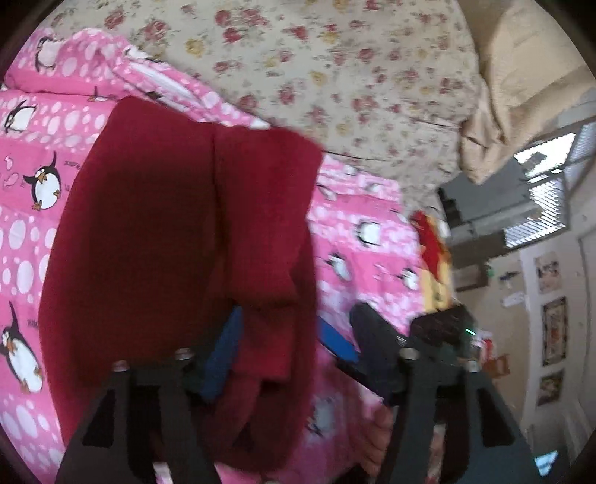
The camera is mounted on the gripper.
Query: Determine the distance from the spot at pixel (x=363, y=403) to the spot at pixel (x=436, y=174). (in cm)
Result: Approximately 64.5 centimeters.
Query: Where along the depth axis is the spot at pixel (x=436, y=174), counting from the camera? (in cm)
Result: 58.5 centimeters from the camera.
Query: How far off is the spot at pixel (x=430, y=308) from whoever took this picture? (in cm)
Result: Estimated at 40.3 centimeters.
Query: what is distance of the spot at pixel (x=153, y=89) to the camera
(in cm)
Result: About 15.4 centimeters from the camera.
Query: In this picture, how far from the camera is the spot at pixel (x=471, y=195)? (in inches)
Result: I'd say 27.6 inches.
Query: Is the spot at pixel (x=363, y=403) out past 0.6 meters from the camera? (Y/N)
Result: N
